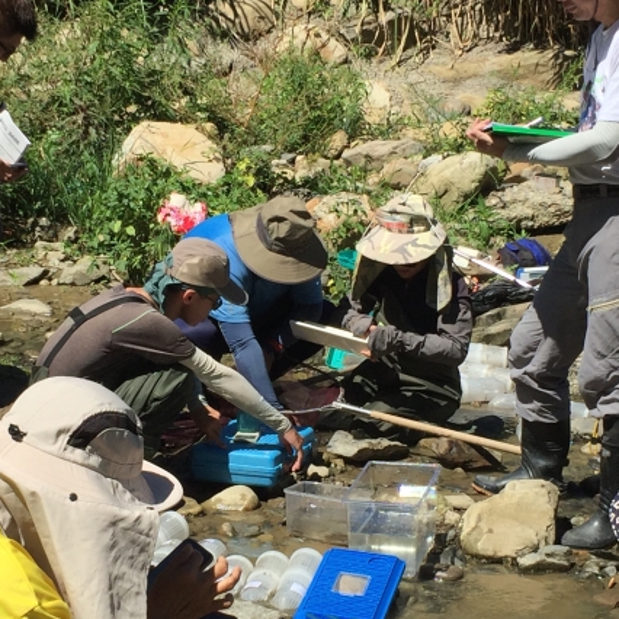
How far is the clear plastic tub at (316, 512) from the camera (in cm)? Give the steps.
Edges: (316, 481), (316, 541)
True span ≈ 20.8 cm
Span in the image = 541 - 481 = 60 px
Focal length ≈ 1410 px
Depth = focal length * true span / span in the image = 1410 * 20.8 / 60 = 488.8 cm
